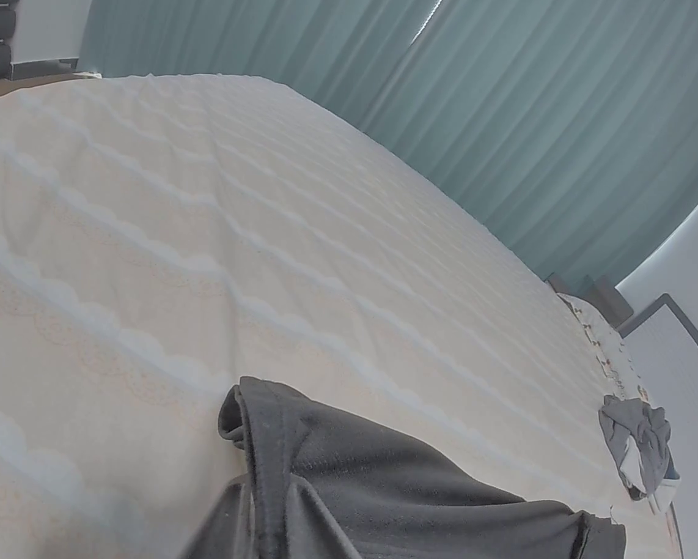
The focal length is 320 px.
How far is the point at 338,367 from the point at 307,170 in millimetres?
344

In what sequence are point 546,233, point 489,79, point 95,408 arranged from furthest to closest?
point 546,233 → point 489,79 → point 95,408

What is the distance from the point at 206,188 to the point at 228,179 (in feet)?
0.145

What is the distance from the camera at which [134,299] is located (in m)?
0.153

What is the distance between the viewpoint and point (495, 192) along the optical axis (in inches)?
60.65

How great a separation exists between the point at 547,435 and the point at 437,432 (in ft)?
0.824

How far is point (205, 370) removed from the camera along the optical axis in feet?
0.501

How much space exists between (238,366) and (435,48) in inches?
61.79

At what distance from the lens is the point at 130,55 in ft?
4.189

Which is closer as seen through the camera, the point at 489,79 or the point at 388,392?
the point at 388,392

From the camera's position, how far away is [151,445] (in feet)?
0.355

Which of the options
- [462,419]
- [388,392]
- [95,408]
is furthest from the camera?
[462,419]

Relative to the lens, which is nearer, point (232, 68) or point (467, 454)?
point (467, 454)

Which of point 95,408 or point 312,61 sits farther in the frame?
point 312,61

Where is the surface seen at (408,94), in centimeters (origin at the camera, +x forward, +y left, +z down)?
(136.2, -29.6, -82.0)

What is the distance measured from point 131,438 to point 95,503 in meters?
0.033

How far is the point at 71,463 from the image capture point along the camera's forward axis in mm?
79

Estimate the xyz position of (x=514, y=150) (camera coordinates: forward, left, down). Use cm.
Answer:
(142.6, -78.8, -59.9)

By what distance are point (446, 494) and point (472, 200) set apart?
1586mm

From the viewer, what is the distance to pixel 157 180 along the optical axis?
0.235 m

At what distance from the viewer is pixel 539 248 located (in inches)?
65.22

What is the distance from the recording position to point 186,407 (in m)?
0.131

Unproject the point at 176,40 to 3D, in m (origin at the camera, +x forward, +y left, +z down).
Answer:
(1.258, 0.781, -1.255)
